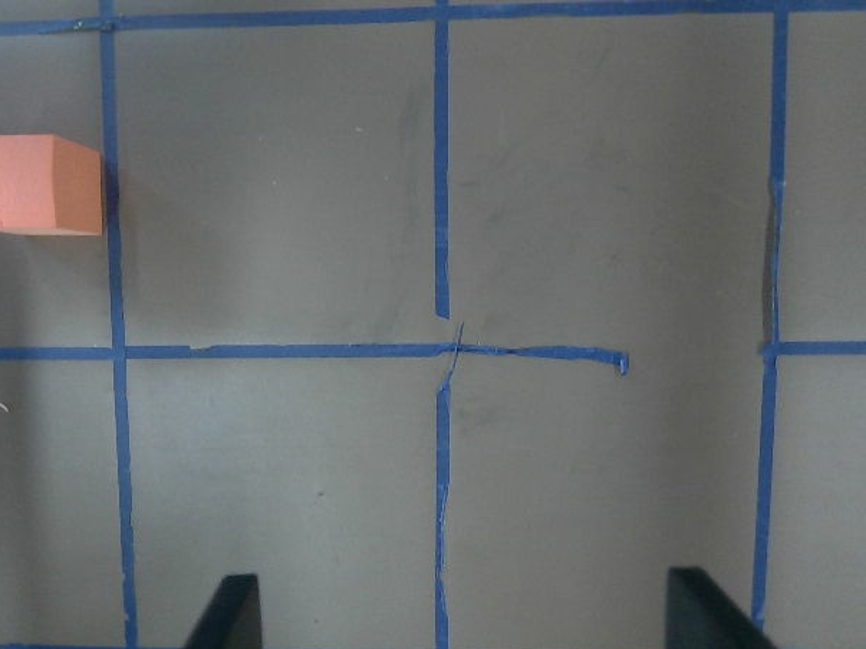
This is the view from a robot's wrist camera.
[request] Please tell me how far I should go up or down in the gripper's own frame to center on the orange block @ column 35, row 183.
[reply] Up by 13.6 centimetres
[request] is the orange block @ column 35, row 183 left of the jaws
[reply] Yes
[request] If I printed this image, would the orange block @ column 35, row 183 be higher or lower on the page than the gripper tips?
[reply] Higher
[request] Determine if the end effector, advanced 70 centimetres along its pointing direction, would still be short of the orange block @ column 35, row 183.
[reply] No
